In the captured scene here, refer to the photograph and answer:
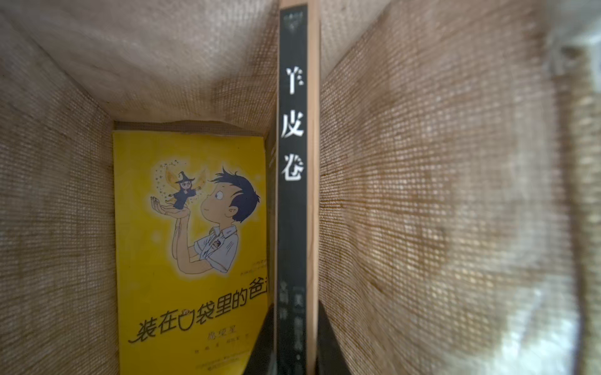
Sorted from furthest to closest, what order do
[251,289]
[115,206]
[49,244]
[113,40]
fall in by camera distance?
1. [251,289]
2. [115,206]
3. [49,244]
4. [113,40]

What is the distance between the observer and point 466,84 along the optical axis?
63 mm

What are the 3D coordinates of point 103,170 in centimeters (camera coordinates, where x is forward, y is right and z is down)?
(15.6, -14.2, -1.5)

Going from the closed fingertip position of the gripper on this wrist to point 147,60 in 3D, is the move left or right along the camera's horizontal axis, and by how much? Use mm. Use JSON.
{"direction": "left", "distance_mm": 68}

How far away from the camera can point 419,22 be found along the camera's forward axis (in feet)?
0.240

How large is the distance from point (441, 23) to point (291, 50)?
0.049 meters

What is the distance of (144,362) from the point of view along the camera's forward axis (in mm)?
165

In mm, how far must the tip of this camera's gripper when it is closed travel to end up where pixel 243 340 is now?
130

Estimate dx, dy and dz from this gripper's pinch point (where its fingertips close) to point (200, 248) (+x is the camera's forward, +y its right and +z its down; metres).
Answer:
(0.089, -0.083, -0.004)

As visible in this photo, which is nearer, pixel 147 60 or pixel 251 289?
pixel 147 60

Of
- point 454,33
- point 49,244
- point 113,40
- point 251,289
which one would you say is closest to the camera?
point 454,33

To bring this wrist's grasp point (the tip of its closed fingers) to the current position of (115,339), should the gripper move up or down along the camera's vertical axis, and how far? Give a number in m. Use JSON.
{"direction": "down", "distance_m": 0.055}

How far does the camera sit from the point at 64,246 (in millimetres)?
124

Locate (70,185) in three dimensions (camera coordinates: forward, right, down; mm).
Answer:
(127, -135, -4)

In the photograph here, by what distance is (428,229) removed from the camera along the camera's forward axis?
78 mm

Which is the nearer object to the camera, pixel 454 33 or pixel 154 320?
pixel 454 33

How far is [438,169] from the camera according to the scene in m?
0.073

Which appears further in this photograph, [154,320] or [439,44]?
[154,320]

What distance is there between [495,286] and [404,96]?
0.066 meters

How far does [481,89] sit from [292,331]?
3.42 inches

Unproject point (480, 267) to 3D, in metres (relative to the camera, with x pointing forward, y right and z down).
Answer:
(0.064, 0.057, 0.022)

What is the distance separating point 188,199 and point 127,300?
0.085 meters

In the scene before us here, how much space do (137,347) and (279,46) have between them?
220mm

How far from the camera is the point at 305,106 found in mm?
65

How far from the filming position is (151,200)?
6.80 inches

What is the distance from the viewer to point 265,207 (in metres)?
0.206

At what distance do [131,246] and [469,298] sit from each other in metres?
0.211
